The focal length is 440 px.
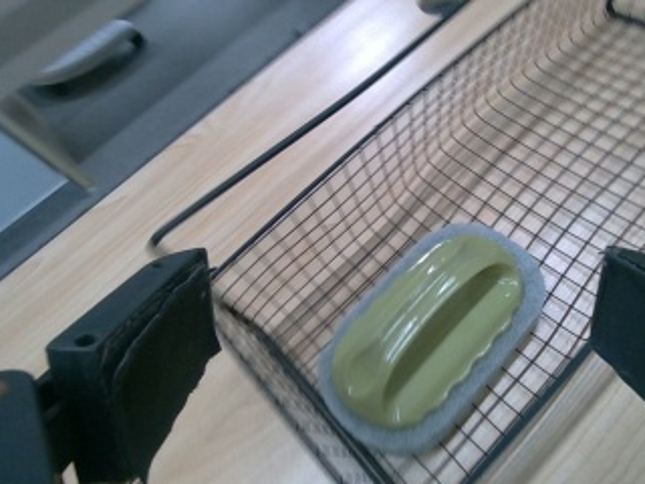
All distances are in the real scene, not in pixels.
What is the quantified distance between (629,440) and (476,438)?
0.233ft

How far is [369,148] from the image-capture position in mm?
333

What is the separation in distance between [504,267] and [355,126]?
17.8cm

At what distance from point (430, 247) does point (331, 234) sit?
0.254 feet

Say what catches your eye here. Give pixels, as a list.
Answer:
- black wire basket (575,122)

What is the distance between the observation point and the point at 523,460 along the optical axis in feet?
0.677

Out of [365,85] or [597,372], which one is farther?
[365,85]

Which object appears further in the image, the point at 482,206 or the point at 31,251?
the point at 31,251

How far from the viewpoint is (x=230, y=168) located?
0.366 metres

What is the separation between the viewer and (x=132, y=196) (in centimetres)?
38.3

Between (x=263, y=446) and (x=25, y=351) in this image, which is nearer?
(x=263, y=446)

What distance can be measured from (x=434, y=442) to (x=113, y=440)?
184 mm

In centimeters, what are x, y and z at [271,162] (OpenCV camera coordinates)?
(-4.1, -6.4, 35.7)

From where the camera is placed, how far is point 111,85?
62.56 inches

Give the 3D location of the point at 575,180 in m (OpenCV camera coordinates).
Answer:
(0.162, -0.039, 0.268)

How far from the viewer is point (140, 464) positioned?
0.068 metres

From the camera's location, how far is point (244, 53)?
1.451 meters

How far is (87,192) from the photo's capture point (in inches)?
51.40
